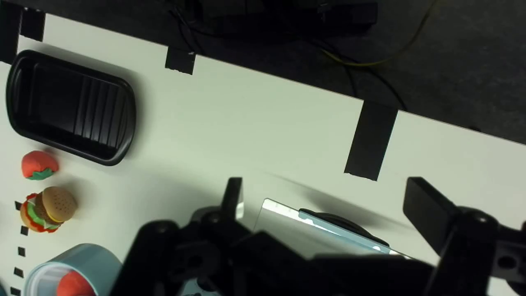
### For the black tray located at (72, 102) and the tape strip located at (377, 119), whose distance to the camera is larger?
In terms of distance to the camera, between the black tray located at (72, 102) and the tape strip located at (377, 119) the larger belongs to the black tray.

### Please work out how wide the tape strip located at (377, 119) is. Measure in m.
The true width of the tape strip located at (377, 119) is 0.049m.

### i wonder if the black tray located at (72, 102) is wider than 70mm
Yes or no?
Yes

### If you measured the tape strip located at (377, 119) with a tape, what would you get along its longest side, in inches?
The estimate for the length of the tape strip located at (377, 119) is 4.4in.

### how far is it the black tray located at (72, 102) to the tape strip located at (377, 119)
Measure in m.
The 3D distance between the black tray located at (72, 102) and the tape strip located at (377, 119) comes to 0.520m.

